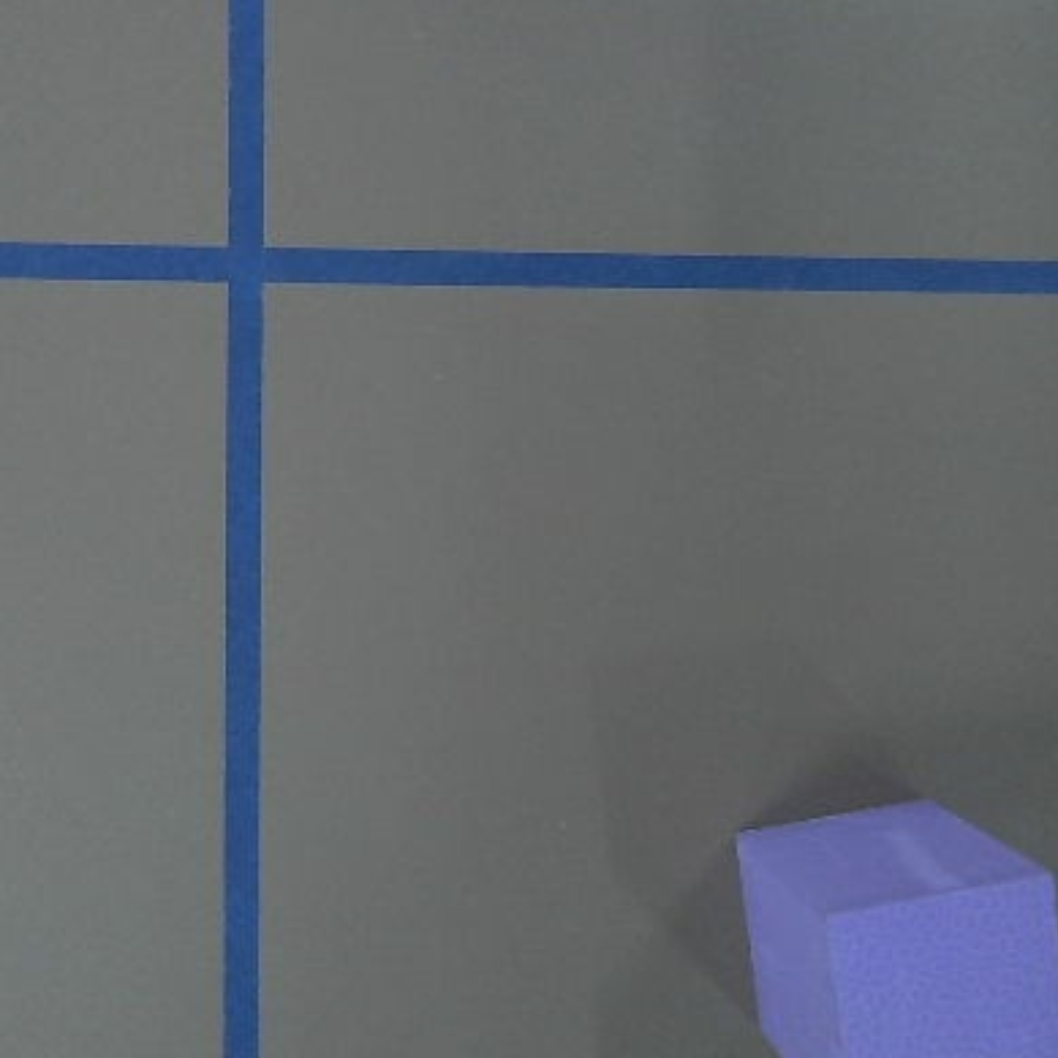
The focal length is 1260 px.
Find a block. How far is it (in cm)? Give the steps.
Pixel: (904, 934)
Endpoints: (750, 953), (1056, 923)
Apparent size = √((1056 − 750)² + (953 − 923)²) = 307 px
Physical size ≈ 8.1 cm
Depth = focal length × physical size / apparent size = 1260 × 8.1 / 307 = 33.2 cm
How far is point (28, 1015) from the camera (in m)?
0.355
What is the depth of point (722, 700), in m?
0.372
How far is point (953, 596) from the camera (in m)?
0.379
